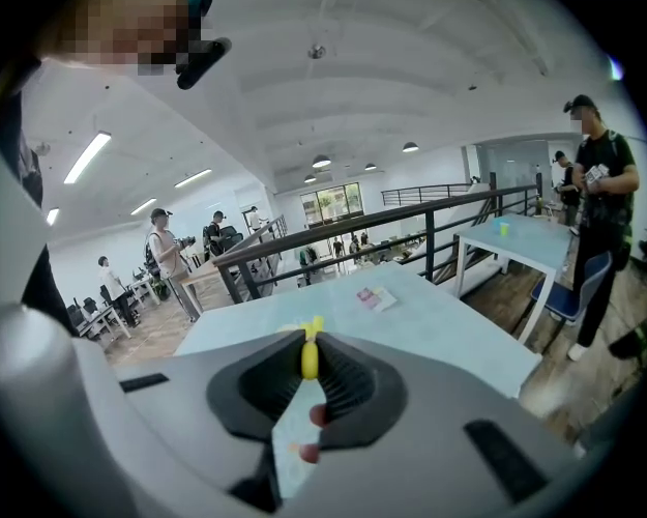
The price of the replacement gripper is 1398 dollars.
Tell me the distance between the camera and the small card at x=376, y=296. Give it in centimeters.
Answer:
60.7 cm
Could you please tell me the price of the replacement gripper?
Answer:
1398 dollars
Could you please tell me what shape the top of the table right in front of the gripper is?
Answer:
The tabletop is rectangular.
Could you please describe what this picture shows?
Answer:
A gripper holds a small yellow object above a light-colored table in a bright indoor space with dark railings, while several people stand or work in the background.
